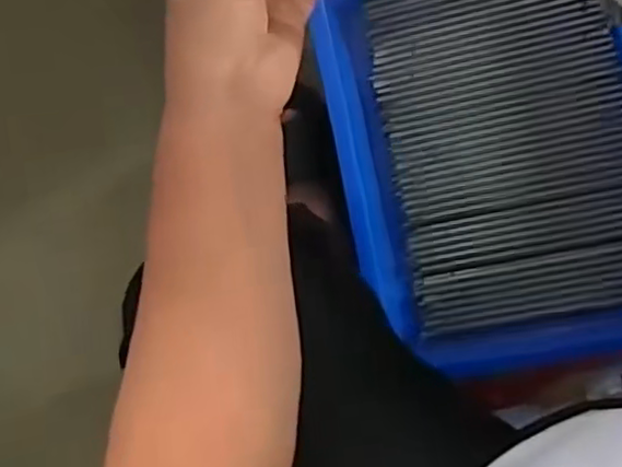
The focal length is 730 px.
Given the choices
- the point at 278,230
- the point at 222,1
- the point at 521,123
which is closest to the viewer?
the point at 222,1

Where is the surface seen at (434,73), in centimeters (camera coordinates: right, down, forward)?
(12.9, -16.7, 73.8)

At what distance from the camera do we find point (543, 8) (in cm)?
68.5

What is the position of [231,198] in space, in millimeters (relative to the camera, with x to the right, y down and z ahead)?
(-38, -18, 357)

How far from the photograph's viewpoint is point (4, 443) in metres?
1.493

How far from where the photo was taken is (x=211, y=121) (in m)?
0.346

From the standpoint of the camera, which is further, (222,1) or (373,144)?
(373,144)

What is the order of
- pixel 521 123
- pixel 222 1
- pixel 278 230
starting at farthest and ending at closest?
pixel 521 123
pixel 278 230
pixel 222 1

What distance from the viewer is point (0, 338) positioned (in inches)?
59.34

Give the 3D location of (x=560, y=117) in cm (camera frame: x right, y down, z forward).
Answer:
(25.2, -11.8, 71.4)

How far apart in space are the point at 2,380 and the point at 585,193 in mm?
1223

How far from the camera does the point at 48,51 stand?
1525mm

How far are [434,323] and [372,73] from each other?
266 mm

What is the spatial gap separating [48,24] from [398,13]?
1.028 metres

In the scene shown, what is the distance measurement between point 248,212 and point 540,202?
0.458 metres

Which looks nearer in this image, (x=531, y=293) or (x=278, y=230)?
(x=278, y=230)

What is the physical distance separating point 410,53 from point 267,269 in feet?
1.424

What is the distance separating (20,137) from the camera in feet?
4.997

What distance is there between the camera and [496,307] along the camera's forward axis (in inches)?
29.59

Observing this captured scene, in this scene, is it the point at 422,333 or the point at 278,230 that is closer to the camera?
the point at 278,230

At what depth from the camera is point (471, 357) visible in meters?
0.754

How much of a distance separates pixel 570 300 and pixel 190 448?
49.1cm

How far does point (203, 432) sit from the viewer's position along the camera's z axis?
362 millimetres
